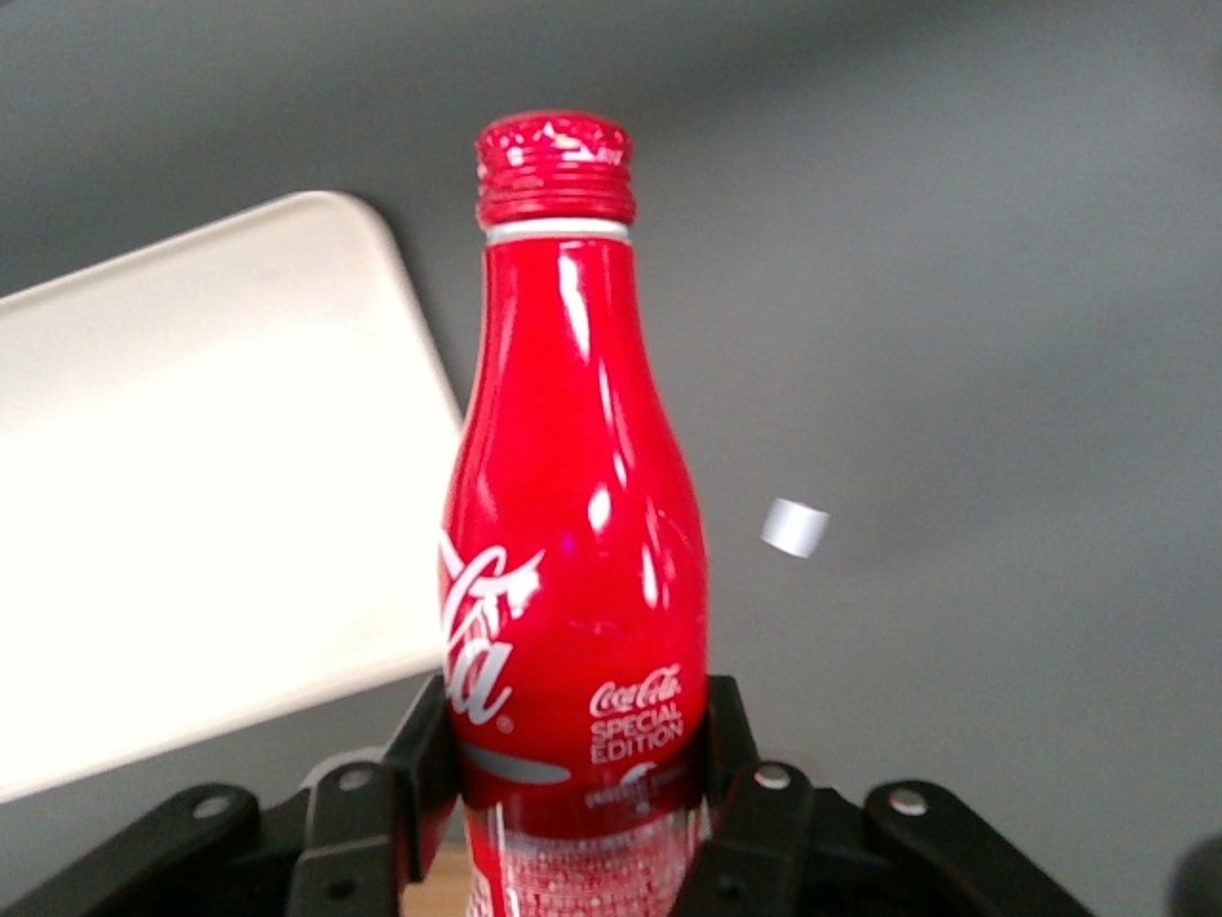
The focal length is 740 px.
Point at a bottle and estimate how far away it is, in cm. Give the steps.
Pixel: (575, 572)
Edges: (445, 513), (697, 513)
Apparent size = 697 - 445 = 252 px
Physical size ~ 4.4 cm
Depth = focal length * physical size / apparent size = 740 * 4.4 / 252 = 12.9 cm
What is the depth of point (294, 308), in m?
0.39
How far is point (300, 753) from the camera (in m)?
0.44
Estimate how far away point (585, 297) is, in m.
0.12
